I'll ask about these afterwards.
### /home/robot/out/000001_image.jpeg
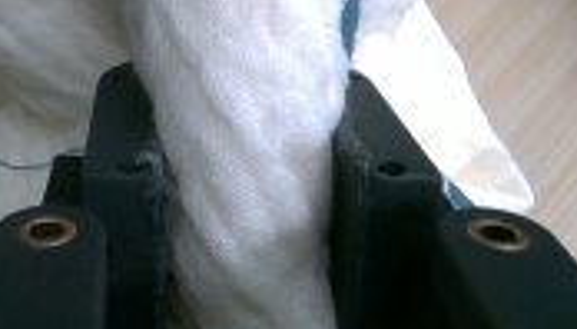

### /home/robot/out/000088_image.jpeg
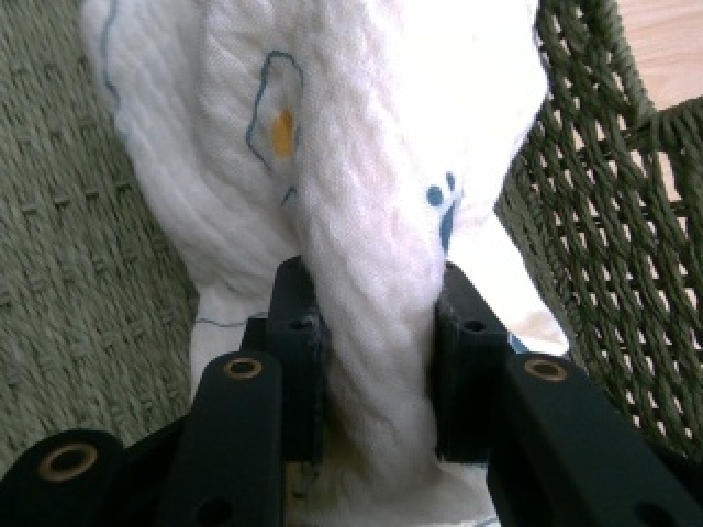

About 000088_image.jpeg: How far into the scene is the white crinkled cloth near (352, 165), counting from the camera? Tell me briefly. 7.9 cm or so.
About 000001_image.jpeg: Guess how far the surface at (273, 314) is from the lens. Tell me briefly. Maybe 8.6 cm.
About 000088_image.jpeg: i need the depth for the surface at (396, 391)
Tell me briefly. Depth: 8.3 cm.
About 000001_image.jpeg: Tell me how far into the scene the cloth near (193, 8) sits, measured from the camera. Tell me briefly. The cloth near (193, 8) sits about 7.8 cm away.
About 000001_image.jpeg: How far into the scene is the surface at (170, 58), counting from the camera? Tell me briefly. The surface at (170, 58) sits about 8.0 cm away.
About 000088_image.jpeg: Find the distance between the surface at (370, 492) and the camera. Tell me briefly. That's 8.9 cm.
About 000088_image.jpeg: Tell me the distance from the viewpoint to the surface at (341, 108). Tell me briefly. About 7.8 cm from the camera.
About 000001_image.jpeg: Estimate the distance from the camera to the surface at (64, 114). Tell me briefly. The surface at (64, 114) sits about 11.4 cm away.
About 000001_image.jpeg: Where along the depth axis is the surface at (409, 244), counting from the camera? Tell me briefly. It's roughly 8.1 cm from the lens.
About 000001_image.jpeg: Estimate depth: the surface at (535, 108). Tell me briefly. Estimated at 43.9 cm.
